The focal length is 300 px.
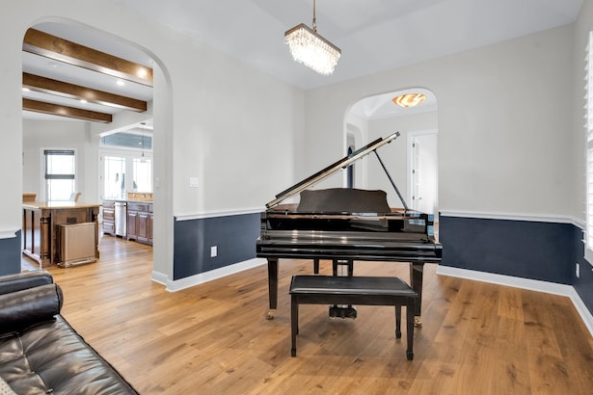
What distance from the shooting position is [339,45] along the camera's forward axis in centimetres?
379

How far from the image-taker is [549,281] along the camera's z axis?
3.13 m

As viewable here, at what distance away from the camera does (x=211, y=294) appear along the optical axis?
3104mm

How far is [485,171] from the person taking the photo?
349 cm

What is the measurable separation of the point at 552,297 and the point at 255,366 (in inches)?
121

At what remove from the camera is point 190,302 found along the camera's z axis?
9.43ft

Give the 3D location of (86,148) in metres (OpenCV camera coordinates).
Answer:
(-5.34, -1.24, 7.62)

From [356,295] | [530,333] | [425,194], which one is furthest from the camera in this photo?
[425,194]

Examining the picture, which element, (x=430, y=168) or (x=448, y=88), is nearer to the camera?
(x=448, y=88)

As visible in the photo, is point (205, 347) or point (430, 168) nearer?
point (205, 347)

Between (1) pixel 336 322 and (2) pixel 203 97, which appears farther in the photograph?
(2) pixel 203 97

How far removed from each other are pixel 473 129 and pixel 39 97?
7.61 m

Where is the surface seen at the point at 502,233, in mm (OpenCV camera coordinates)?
(2382, 418, 3406)

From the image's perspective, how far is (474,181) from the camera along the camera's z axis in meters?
3.57

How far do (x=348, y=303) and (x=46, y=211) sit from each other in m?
4.34

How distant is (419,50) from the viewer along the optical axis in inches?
146

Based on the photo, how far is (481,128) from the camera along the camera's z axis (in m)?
3.50

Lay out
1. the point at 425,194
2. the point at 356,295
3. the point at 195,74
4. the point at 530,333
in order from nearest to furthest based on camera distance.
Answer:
the point at 356,295, the point at 530,333, the point at 195,74, the point at 425,194

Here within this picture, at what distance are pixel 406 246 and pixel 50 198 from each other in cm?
919

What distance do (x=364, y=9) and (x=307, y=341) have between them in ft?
10.5

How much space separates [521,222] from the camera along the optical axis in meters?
3.30

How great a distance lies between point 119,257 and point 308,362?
3901 mm

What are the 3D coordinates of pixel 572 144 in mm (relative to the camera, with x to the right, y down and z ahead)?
(2792, -531, 2978)
